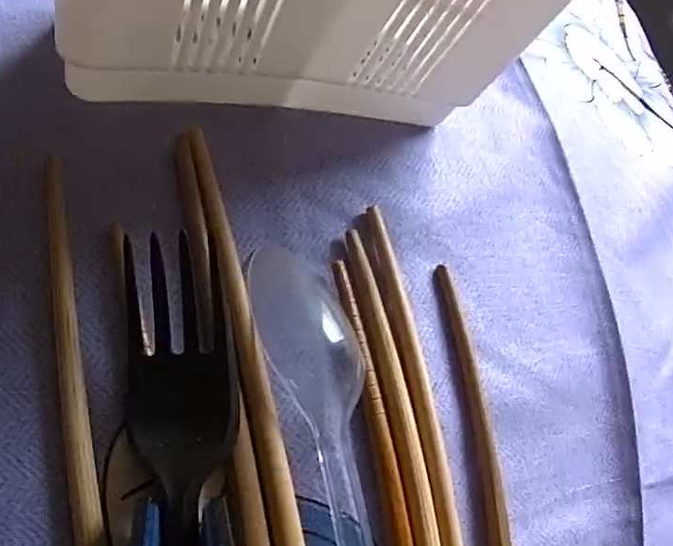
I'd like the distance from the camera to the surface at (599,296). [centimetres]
About 21.5 centimetres.

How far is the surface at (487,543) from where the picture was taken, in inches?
About 6.1 inches.

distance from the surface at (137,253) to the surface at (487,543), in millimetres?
About 130 millimetres.

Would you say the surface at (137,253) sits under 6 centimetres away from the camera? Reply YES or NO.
NO.

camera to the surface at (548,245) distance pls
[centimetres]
About 21.3 centimetres.

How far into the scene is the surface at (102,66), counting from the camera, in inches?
About 5.6 inches.

